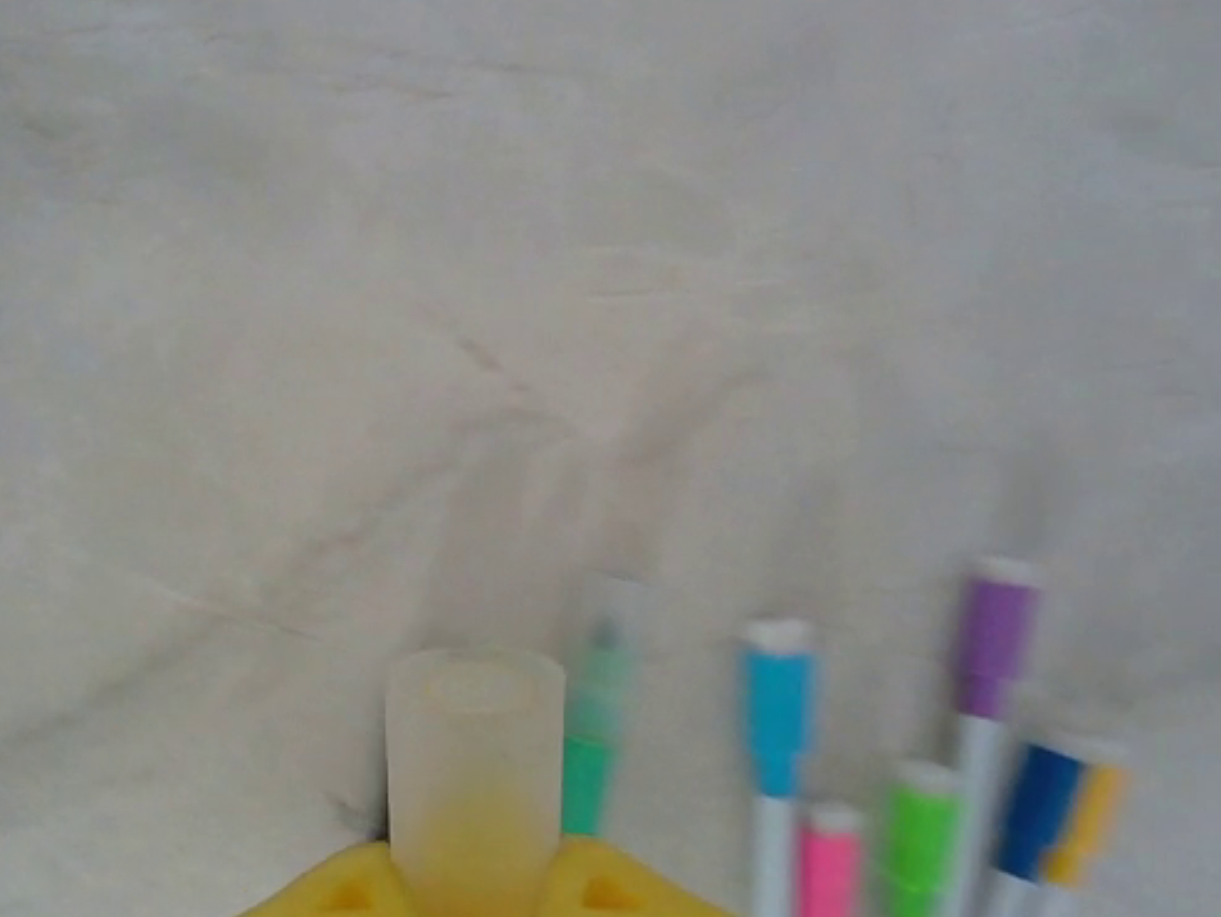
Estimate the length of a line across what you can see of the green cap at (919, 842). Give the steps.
Real span ≈ 1.5 cm
Opposite edges: (887, 840), (951, 845)
Span in pixels = √((951 - 887)² + (845 - 840)²) = 64 px
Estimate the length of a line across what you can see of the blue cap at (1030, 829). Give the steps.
Real span ≈ 3.4 cm
Opposite edges: (1016, 874), (1057, 752)
Span in pixels = √((1057 - 1016)² + (874 - 752)²) = 129 px
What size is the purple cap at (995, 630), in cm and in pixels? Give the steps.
Real span ≈ 4.0 cm
Opposite edges: (979, 714), (1009, 558)
Span in pixels = √((1009 - 979)² + (714 - 558)²) = 159 px
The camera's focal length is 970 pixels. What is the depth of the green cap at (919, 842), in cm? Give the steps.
Depth = focal length · real span / span in pixels = 970 · 1.5 / 64 = 22.7 cm
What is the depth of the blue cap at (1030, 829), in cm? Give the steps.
Depth = focal length · real span / span in pixels = 970 · 3.4 / 129 = 25.6 cm
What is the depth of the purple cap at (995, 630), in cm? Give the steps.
Depth = focal length · real span / span in pixels = 970 · 4.0 / 159 = 24.4 cm
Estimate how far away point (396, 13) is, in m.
0.19
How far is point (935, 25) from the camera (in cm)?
22.6
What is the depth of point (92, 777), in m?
0.19
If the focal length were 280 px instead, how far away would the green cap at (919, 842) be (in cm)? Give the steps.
Depth = focal length · real span / span in pixels = 280 · 1.5 / 64 = 6.6 cm
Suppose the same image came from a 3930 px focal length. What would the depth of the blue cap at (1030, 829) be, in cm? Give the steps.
Depth = focal length · real span / span in pixels = 3930 · 3.4 / 129 = 103.6 cm
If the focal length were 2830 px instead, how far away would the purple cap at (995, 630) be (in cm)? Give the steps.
Depth = focal length · real span / span in pixels = 2830 · 4.0 / 159 = 71.2 cm
